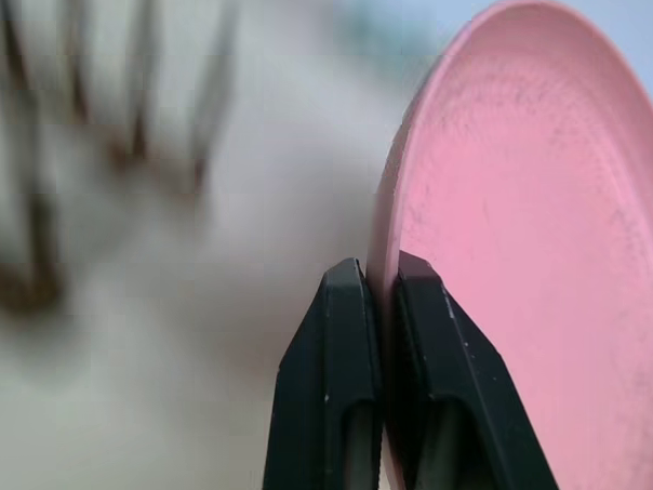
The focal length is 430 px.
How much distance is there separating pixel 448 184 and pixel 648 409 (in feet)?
0.459

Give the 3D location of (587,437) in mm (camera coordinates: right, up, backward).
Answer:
(94, -69, -152)

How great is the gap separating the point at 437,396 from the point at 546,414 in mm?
104

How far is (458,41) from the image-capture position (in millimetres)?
111

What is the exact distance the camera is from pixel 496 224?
14.1 centimetres

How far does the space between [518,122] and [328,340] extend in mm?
127

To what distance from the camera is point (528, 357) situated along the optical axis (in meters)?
0.139

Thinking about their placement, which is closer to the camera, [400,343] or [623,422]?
[400,343]

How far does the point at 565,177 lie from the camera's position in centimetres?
17.1

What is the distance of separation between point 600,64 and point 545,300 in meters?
0.100

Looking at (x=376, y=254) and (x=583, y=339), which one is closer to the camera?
(x=376, y=254)

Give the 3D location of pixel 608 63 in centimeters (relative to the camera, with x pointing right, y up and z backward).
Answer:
(11.4, 7.3, -17.0)

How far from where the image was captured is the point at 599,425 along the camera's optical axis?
15.7 centimetres

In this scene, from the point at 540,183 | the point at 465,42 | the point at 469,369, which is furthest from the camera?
the point at 540,183

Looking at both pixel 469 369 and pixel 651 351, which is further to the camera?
pixel 651 351

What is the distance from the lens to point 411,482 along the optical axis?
0.224 feet

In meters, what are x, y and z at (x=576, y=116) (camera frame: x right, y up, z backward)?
(0.104, 0.053, -0.175)

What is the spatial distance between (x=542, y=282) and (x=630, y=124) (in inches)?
3.79

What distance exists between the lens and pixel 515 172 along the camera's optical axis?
15.1 cm

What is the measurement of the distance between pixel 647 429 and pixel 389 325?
169 mm

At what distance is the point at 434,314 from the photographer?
0.070 meters

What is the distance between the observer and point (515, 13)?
133mm

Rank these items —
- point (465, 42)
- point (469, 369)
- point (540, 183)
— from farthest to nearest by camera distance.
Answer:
1. point (540, 183)
2. point (465, 42)
3. point (469, 369)
